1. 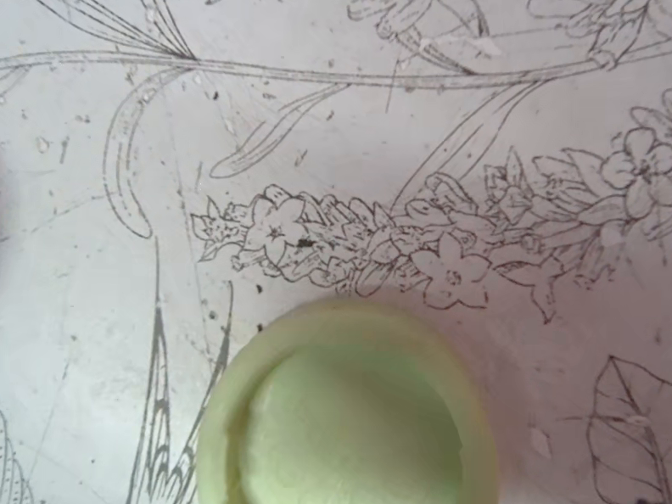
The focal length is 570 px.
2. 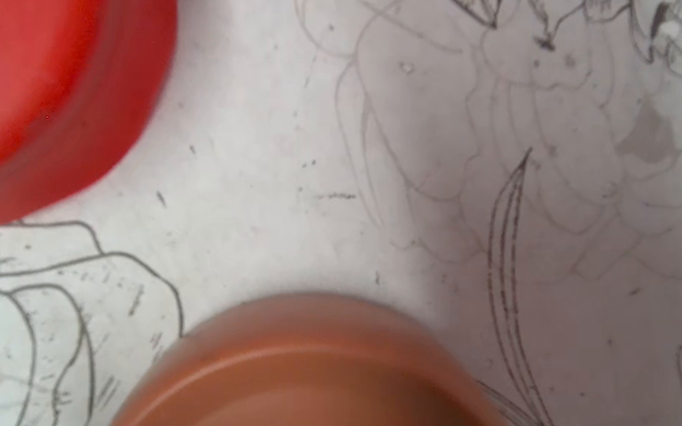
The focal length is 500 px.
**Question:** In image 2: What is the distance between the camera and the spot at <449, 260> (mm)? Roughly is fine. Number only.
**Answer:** 105

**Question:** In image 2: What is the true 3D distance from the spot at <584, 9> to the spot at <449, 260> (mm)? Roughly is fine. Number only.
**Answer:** 54

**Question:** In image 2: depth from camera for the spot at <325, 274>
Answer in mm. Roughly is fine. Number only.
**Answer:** 100

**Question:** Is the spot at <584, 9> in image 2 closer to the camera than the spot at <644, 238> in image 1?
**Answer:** yep

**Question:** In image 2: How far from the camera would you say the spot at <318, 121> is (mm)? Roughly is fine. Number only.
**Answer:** 99

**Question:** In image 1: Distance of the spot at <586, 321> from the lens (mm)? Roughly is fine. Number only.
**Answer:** 155

